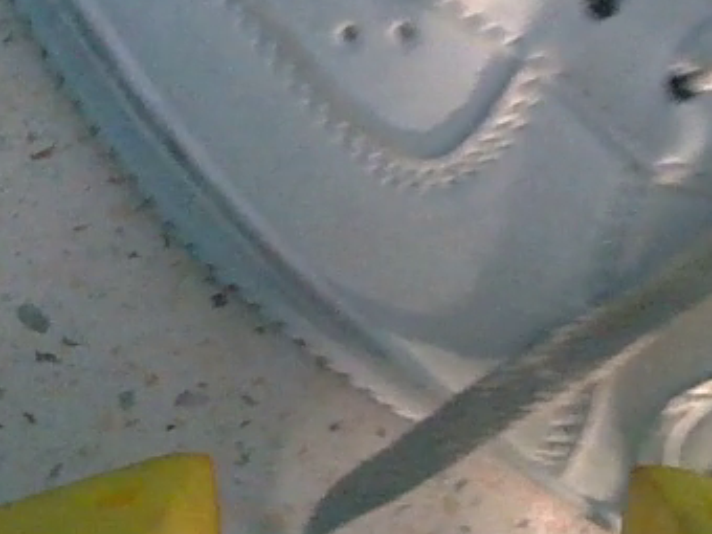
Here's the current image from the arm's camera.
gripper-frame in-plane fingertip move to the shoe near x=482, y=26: 7 mm to the right and 48 mm up
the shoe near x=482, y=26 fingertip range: 56 mm
